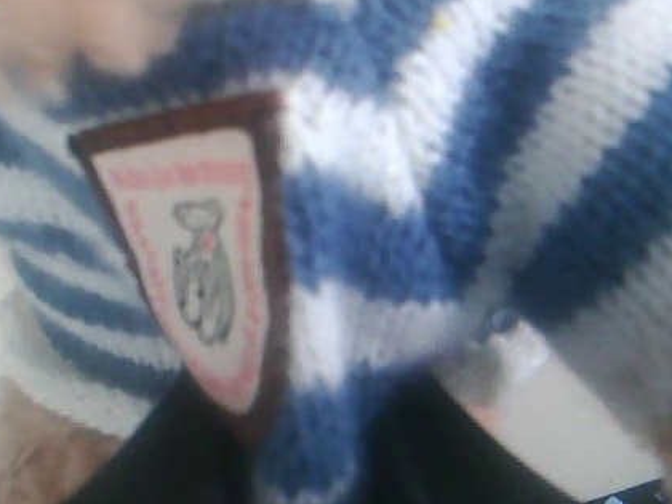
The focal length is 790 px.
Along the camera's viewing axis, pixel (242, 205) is 78 mm out.
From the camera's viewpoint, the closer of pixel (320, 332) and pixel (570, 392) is pixel (320, 332).
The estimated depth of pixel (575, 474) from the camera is 309 mm.
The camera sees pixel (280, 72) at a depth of 77 mm.
